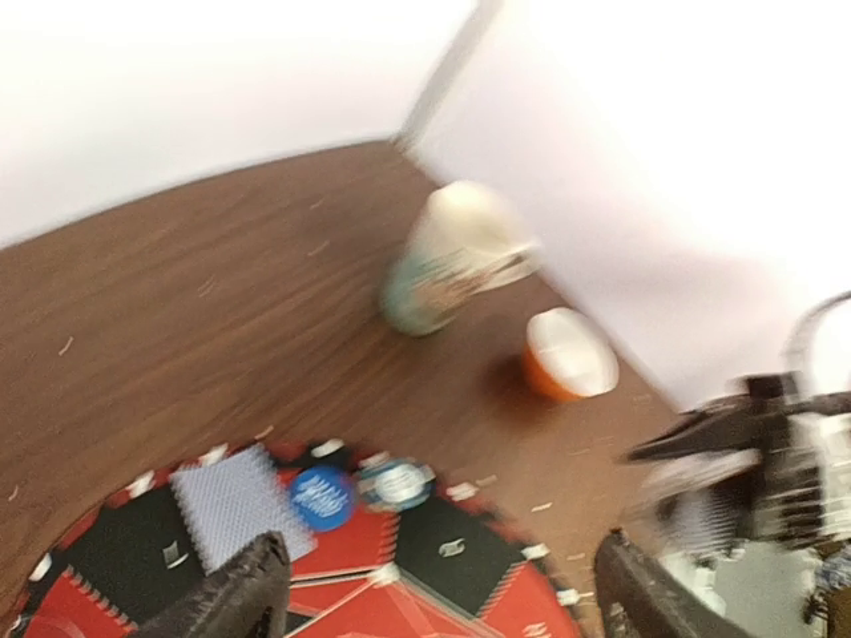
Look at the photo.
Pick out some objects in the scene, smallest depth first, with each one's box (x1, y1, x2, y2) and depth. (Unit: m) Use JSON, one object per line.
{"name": "gray textured square", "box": [172, 445, 315, 573], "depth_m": 0.271}
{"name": "blue round bottle cap", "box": [290, 465, 355, 532], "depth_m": 0.309}
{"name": "red black dartboard", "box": [12, 443, 581, 638], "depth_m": 0.322}
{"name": "white ceramic mug", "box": [382, 181, 541, 335], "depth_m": 0.375}
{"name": "orange white bowl", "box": [524, 307, 618, 403], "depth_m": 0.539}

